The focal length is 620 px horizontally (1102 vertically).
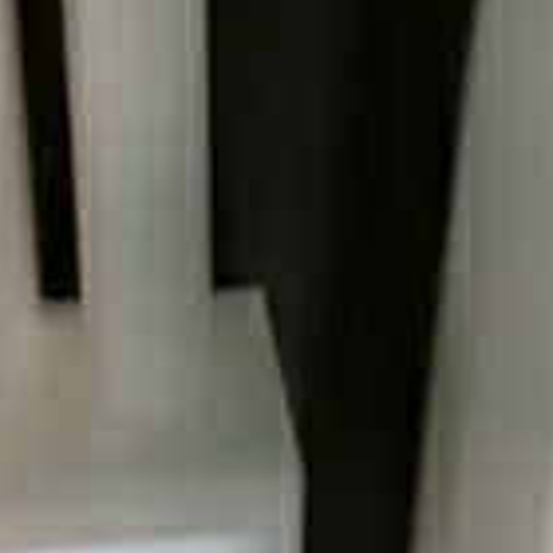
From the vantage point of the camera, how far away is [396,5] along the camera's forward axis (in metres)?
0.09

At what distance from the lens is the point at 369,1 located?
90 mm

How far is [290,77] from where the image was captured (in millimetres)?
89

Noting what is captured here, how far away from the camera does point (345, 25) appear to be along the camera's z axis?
0.294 feet

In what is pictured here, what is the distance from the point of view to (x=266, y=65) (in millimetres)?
87
